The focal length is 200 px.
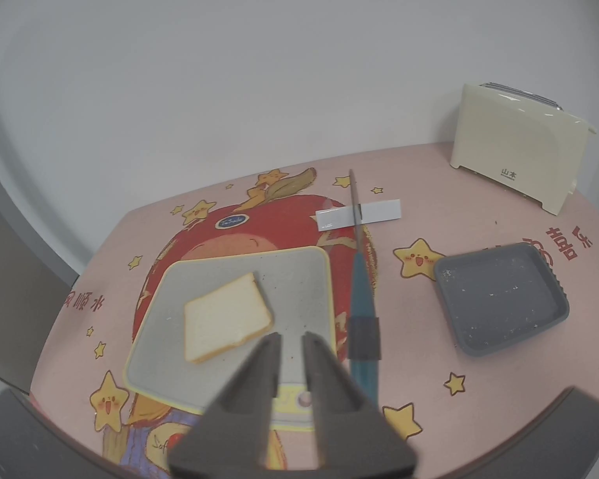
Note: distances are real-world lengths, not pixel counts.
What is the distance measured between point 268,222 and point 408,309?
0.763 ft

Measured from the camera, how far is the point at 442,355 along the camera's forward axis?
5.72 inches

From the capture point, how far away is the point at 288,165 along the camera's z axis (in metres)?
0.455

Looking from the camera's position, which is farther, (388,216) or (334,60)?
(334,60)

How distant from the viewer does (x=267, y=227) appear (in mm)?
316

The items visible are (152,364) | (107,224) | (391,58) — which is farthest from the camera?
(107,224)

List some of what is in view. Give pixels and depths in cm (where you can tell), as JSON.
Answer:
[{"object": "white strip", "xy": [383, 212], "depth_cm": 26.2}, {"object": "cream toaster", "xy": [517, 141]}, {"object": "teal handle", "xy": [363, 298], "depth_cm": 14.6}, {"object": "dark grey square tray", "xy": [502, 295]}]

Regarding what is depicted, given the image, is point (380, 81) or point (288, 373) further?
point (380, 81)

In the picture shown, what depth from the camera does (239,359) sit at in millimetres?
181

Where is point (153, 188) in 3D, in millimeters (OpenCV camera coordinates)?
(-409, -140, 482)

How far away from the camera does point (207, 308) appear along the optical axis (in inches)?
8.53

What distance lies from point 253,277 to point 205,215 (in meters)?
0.224

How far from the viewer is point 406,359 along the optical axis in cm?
15.3

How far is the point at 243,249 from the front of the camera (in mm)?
293

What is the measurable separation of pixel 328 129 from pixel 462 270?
35.9 cm

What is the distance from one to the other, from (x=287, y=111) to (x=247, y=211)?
22.2cm

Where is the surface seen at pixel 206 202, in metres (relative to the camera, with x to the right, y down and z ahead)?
(-0.208, -0.082, 0.425)

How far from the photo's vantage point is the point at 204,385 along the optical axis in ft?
0.544
